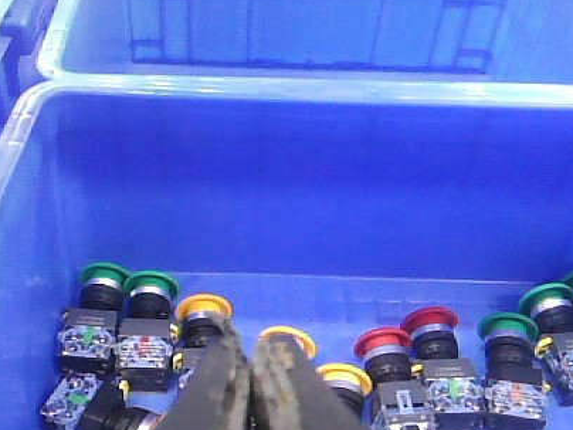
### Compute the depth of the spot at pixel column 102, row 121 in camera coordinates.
42.7 centimetres.

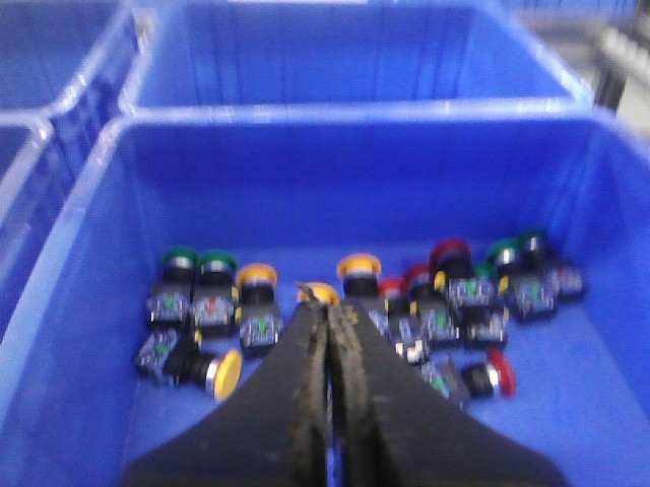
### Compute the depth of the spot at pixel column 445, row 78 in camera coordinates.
73.5 centimetres.

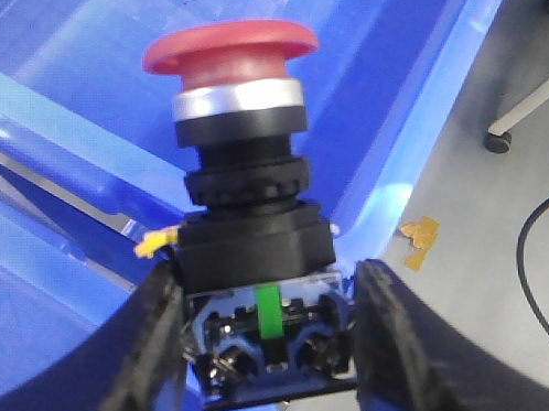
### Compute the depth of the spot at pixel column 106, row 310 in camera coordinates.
21.8 centimetres.

